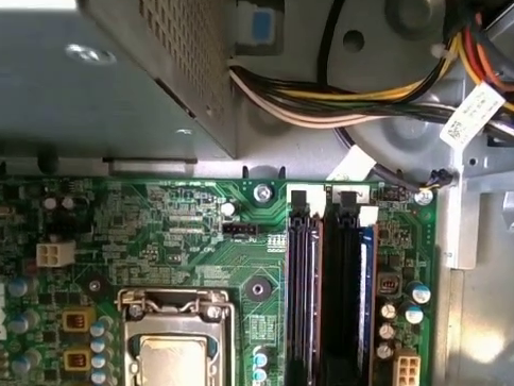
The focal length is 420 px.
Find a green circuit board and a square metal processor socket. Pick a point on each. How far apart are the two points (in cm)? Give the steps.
Green circuit board: at (144, 233), depth ≈ 18.9 cm
Square metal processor socket: at (172, 361), depth ≈ 19.0 cm
Offset across the image ≈ 5.9 cm
Depth offset = 19.0 − 18.9 = 0.1 cm
Distance = √(offset across the image² + depth offset²) = √(5.9² + 0.1²) = 5.9 cm
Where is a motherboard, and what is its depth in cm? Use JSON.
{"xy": [110, 304], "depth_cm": 19.2}
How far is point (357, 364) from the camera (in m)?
0.17
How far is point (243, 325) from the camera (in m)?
0.19
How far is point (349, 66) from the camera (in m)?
0.19
